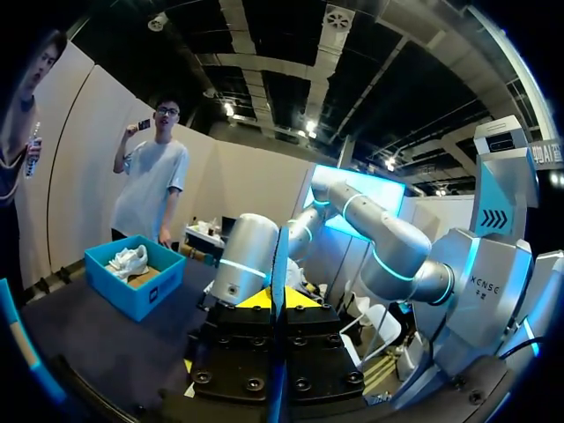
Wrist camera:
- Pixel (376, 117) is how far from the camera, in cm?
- Roughly 429.8 centimeters from the viewpoint.
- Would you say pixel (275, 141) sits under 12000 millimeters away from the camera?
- yes
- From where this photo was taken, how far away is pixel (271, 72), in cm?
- 381.3 centimeters or so.
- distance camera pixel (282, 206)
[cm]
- The depth is 239.7 centimeters.
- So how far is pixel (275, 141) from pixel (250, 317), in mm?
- 7364 millimeters or so.
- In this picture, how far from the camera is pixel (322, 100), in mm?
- 4444 millimeters from the camera.
